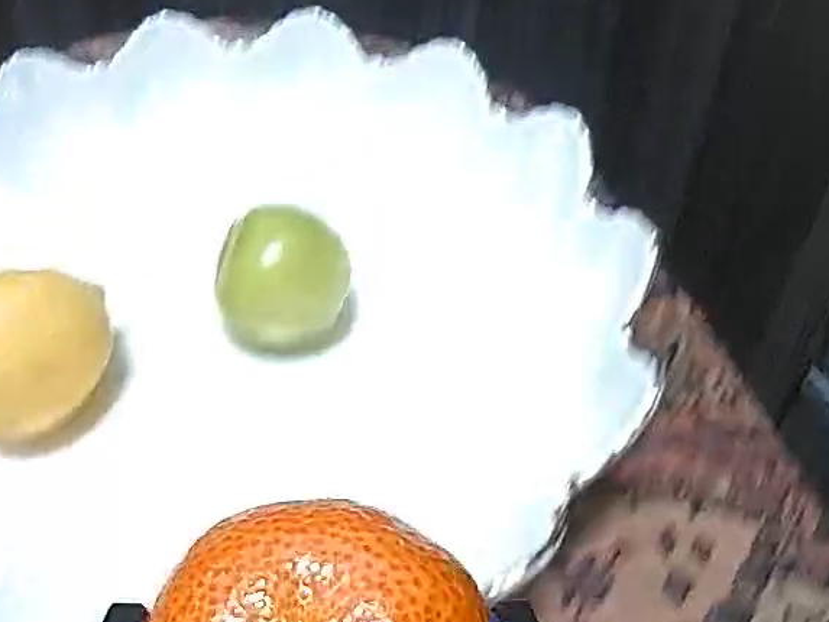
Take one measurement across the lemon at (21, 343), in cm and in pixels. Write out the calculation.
Actual size ≈ 5.5 cm
Endpoints: (21, 271), (21, 444)
Apparent size = 444 - 271 = 173 px
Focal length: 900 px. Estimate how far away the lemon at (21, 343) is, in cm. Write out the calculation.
Depth = focal length × actual size / apparent size = 900 × 5.5 / 173 = 28.6 cm
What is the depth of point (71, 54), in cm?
46.9
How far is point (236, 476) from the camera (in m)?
0.285
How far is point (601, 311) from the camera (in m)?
0.260
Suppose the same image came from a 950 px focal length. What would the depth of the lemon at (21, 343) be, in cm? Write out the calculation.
Depth = focal length × actual size / apparent size = 950 × 5.5 / 173 = 30.2 cm
